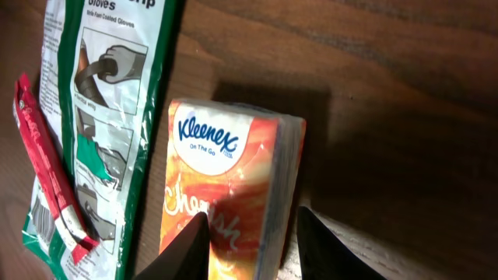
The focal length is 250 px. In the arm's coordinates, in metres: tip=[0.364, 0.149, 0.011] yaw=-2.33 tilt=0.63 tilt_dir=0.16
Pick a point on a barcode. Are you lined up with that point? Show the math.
Barcode: at (43, 222)
Where the gripper would land if lowered vertically: (246, 231)
Offset right in the picture ≈ -0.200 m
Offset up in the picture ≈ -0.044 m (as if seen from straight overhead; perspective puts the point's pixel above the landing spot)
Picture right, in the arm's axes = (cos(yaw), sin(yaw)) = (cos(-2.33), sin(-2.33)) = (-0.688, -0.725)
Picture up, in the arm's axes = (-sin(yaw), cos(yaw)) = (0.725, -0.688)
Move = offset right × picture right + offset up × picture up = -0.200 × (-0.688, -0.725) + (-0.044) × (0.725, -0.688) = (0.106, 0.175) m
New position = tip + move = (0.364, 0.149) + (0.106, 0.175) = (0.470, 0.324) m
Distance to move = √(0.106² + 0.175²) = 0.205 m
Lined up (within 0.02 m)? 0.205 ≥ 0.02, so no
